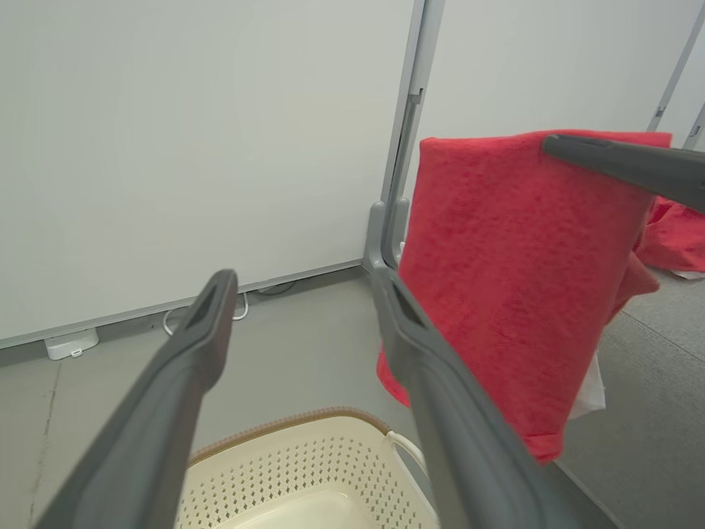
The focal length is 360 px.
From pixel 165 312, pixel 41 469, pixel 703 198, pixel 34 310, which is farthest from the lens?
pixel 165 312

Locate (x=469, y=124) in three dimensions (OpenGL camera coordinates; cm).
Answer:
(29.2, 35.1, -91.7)

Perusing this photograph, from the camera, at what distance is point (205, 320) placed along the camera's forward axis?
83 mm

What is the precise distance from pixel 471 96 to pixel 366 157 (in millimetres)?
309

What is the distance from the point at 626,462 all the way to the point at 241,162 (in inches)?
27.54

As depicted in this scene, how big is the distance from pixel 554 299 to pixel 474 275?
0.04 metres

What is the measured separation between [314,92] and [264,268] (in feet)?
1.27

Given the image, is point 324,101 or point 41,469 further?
point 324,101

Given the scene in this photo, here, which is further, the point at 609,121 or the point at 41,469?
the point at 609,121

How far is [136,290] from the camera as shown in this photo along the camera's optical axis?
2.202 feet

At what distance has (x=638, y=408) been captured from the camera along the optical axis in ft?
1.31

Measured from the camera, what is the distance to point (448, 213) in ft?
0.75

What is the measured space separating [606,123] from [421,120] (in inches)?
29.83

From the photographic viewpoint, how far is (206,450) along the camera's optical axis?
15.57 inches

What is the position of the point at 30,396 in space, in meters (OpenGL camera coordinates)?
(-0.575, -0.239, -0.576)

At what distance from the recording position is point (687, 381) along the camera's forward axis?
372 millimetres

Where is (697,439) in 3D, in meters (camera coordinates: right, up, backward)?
(0.329, -0.167, -0.359)

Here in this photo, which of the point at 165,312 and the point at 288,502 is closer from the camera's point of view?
the point at 288,502

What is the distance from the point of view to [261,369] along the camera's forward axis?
0.71 m

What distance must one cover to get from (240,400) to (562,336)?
58.6 cm

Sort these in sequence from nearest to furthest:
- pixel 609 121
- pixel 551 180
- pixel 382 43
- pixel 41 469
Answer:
pixel 551 180, pixel 41 469, pixel 382 43, pixel 609 121

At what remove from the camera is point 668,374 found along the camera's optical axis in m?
0.38

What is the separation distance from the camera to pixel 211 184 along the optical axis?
25.56 inches
